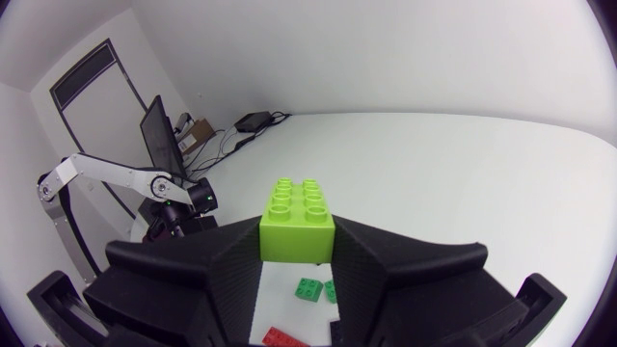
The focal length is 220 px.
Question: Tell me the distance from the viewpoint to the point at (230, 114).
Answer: 160 centimetres.

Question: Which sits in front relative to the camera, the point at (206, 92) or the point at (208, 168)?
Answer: The point at (208, 168).

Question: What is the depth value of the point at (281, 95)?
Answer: 100 centimetres.

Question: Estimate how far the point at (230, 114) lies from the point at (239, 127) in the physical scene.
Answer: 50 centimetres.

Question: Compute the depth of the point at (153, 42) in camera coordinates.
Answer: 186 centimetres.

